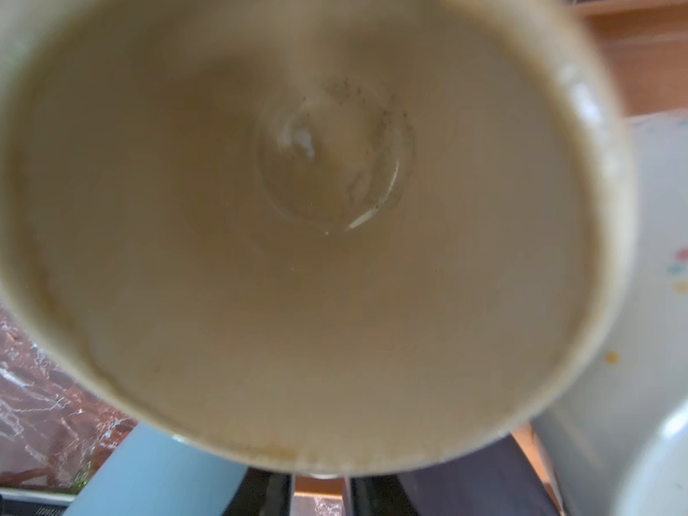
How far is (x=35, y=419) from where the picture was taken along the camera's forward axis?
19.1cm

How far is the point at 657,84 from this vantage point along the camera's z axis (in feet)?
0.354

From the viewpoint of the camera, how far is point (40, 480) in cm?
21.7

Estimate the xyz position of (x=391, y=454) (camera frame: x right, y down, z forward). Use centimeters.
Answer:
(0.9, 3.5, 5.6)

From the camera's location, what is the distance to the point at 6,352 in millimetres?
170

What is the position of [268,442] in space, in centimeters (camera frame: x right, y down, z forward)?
(-1.5, 3.4, 5.6)

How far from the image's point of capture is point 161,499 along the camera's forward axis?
0.089m

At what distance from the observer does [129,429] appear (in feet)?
0.617

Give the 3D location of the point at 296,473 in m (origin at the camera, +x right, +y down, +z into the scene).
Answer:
(-0.009, 0.038, 0.055)

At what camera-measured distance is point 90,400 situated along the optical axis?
0.595ft

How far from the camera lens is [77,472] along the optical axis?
210 mm

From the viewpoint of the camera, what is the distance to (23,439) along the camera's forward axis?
20.0 centimetres

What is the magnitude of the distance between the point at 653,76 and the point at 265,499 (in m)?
0.166
